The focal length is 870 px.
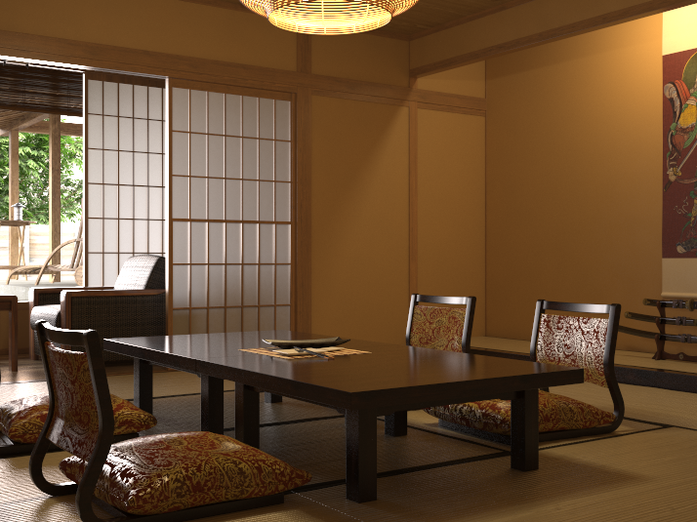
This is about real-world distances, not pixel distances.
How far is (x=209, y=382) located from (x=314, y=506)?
987mm

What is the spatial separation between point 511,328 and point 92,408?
204 inches

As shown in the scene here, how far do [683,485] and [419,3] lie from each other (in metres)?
4.05

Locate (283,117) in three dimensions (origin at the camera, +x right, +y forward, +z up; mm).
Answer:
(-745, 9892, 1645)

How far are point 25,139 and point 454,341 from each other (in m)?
17.2

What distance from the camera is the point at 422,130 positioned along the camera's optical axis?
6921 mm

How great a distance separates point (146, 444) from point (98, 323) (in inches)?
128

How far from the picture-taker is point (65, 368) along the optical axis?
2.39 meters

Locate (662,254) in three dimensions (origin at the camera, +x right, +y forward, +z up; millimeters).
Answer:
(2120, 5962, 46)

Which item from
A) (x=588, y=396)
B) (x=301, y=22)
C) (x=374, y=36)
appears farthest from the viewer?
(x=374, y=36)

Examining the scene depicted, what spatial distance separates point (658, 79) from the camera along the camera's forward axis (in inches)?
236

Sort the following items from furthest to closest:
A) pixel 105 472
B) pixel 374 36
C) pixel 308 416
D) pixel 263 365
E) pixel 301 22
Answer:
pixel 374 36, pixel 308 416, pixel 301 22, pixel 263 365, pixel 105 472

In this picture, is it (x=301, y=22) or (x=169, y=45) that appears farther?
(x=169, y=45)

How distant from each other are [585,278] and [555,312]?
38 cm

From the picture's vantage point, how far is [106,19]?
5.39 metres

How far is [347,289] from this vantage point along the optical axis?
21.3 ft

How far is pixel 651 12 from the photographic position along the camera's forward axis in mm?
5103

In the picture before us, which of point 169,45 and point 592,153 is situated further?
point 592,153

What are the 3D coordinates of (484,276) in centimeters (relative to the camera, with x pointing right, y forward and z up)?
(114, 732, -13)

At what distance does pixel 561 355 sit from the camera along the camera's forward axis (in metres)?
3.97

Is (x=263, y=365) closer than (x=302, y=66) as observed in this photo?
Yes

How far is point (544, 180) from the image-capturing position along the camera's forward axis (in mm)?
6813

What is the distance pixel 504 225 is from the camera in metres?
7.16
